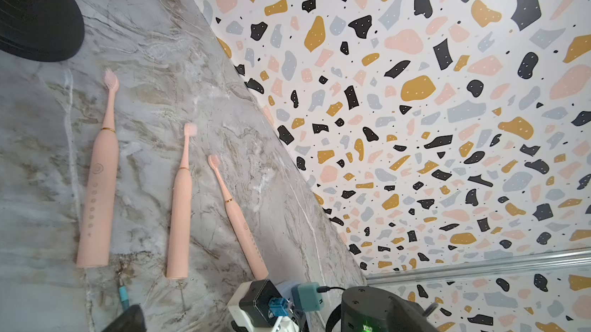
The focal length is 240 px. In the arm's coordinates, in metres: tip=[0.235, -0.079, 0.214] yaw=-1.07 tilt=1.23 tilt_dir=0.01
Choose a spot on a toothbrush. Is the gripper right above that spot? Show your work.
Toothbrush: at (96, 194)
Where the gripper would land: (66, 320)
Offset right in the image ≈ -0.015 m (measured in the arm's xy plane; from this camera angle, the point appears right of the landing spot)
Offset up in the image ≈ 0.100 m
Image right, in the arm's axes = (cos(yaw), sin(yaw)) = (cos(-1.07), sin(-1.07)) = (0.480, -0.877)
Image up, in the arm's axes = (-sin(yaw), cos(yaw)) = (0.877, 0.480)
Move = offset right × image right + offset up × image up = -0.015 × (0.480, -0.877) + 0.100 × (0.877, 0.480) = (0.081, 0.061) m
Goal = tip + move = (0.235, -0.079) + (0.081, 0.061) = (0.316, -0.018) m
Distance to move = √(0.081² + 0.061²) = 0.101 m
Lined up (within 0.02 m)? 0.101 ≥ 0.02, so no
